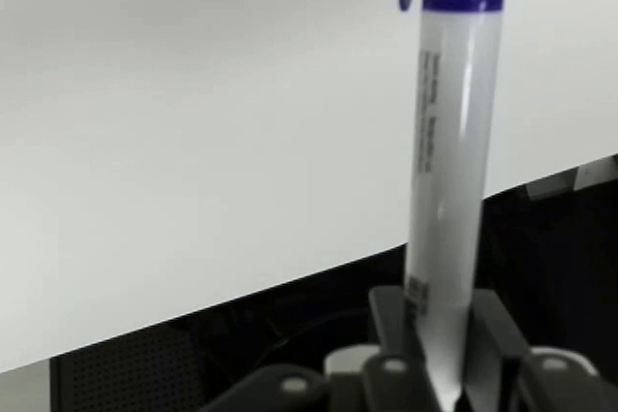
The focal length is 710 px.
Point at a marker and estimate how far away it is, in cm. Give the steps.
Pixel: (463, 122)
Endpoints: (414, 152), (486, 157)
Apparent span = sqrt((486 - 414)**2 + (157 - 152)**2) = 72 px
True span ~ 1.4 cm
Distance from the camera = focal length * true span / apparent span = 710 * 1.4 / 72 = 13.8 cm
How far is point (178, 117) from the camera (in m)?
0.357
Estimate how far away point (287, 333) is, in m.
0.594
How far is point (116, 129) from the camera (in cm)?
35.6
